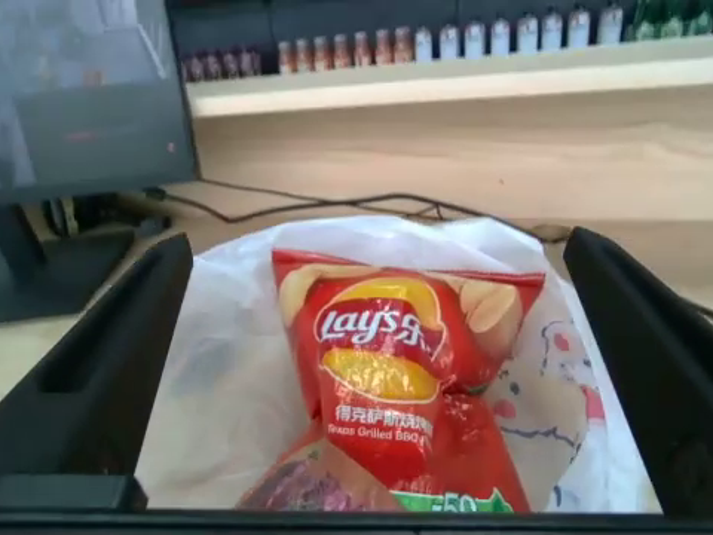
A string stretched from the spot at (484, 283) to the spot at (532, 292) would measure 3.4 cm.
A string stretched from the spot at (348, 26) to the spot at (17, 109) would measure 149.3 cm.
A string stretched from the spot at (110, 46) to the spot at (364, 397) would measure 43.1 cm.
